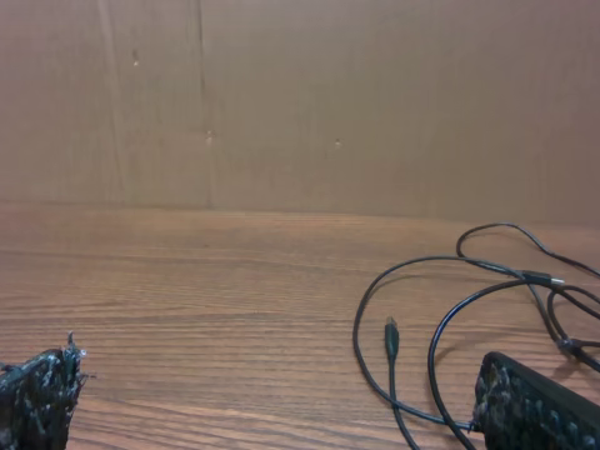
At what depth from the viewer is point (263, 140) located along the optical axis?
1.962 ft

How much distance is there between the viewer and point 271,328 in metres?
0.387

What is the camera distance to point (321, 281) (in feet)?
1.514

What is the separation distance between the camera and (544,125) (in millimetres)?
564

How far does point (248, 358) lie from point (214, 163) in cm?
35.0

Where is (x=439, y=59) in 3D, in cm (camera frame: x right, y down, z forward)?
(18.2, -21.8, 53.8)

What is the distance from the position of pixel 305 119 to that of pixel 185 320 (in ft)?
1.087

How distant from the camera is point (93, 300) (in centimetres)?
41.9

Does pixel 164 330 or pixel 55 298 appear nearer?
pixel 164 330

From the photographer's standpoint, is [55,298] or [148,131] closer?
[55,298]

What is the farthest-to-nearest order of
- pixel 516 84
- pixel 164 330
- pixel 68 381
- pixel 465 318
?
pixel 516 84
pixel 465 318
pixel 164 330
pixel 68 381

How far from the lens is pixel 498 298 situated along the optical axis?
44.1 centimetres

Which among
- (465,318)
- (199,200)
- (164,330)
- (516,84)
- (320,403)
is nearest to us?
(320,403)

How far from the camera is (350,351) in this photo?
36.2 cm

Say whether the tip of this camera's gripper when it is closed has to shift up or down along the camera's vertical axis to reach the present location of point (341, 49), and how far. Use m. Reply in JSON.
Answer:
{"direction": "up", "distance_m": 0.268}

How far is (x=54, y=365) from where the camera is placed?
0.271 ft

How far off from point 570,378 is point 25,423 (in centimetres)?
39.1

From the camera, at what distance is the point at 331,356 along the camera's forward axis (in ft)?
1.165

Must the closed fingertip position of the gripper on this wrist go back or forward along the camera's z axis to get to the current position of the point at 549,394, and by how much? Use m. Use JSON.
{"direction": "back", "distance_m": 0.020}

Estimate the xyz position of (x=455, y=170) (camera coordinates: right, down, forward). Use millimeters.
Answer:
(225, -79, 597)

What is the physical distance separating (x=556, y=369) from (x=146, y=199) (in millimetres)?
576

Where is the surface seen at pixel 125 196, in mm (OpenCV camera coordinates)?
(-285, -46, 648)

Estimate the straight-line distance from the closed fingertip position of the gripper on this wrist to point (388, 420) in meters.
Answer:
0.241

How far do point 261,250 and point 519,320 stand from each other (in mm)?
297

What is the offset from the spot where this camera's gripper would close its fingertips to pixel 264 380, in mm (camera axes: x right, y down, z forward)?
(-25, 92, 234)

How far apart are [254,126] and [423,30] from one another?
0.844 feet

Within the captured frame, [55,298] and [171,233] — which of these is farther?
[171,233]
